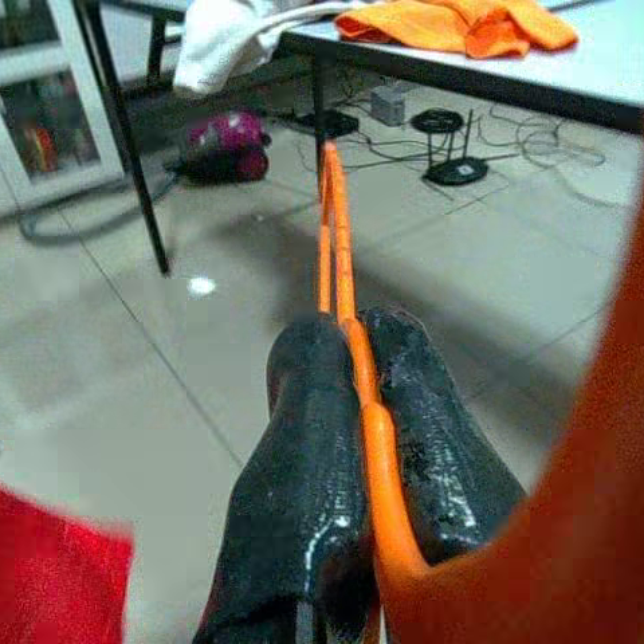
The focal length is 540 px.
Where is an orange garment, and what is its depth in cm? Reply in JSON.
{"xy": [478, 27], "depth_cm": 45.8}
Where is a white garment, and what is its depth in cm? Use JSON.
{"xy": [230, 34], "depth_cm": 62.7}
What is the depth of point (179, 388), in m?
1.020
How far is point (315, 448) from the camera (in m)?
0.062
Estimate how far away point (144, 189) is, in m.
1.146
